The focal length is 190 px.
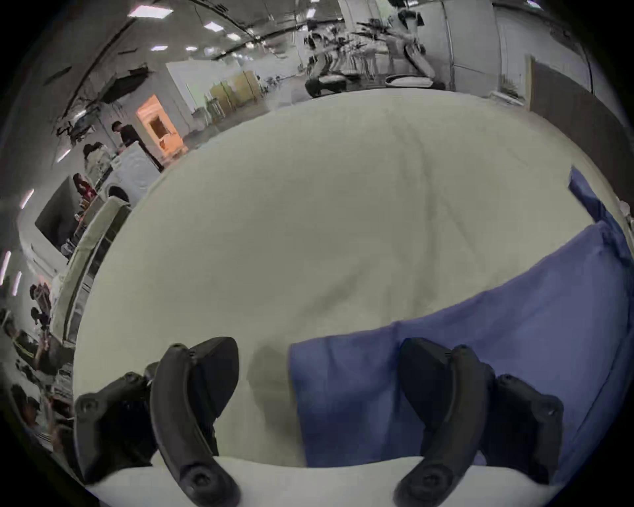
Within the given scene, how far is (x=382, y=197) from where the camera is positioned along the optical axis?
0.15 metres

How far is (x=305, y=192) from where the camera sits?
0.597ft

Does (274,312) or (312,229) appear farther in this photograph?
(312,229)

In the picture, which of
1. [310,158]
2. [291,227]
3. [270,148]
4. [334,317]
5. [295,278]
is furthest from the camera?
[270,148]

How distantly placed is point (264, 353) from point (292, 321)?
0.089 feet

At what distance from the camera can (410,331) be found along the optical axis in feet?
0.29

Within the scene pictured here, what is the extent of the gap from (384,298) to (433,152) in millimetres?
194

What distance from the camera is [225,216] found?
20.0cm

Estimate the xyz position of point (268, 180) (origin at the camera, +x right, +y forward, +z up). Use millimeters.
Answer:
(-61, 220, 94)

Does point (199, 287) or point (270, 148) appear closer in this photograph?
point (199, 287)

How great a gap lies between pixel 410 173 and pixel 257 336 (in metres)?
0.20

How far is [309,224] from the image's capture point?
6.09 inches

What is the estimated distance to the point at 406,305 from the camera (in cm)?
9.9

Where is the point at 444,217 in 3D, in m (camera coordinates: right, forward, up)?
(0.100, 0.124, 0.029)

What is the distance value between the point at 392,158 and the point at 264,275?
0.18 m

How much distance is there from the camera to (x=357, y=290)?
11.2cm

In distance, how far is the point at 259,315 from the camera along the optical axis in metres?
0.12

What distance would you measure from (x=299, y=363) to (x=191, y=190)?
1.185 feet

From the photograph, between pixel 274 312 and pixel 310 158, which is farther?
pixel 310 158

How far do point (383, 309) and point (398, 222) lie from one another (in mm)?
69

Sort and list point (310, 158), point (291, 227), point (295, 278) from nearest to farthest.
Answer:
1. point (295, 278)
2. point (291, 227)
3. point (310, 158)

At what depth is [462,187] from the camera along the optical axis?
0.14 m

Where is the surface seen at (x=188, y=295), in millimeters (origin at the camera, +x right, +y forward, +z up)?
(-121, 148, -39)
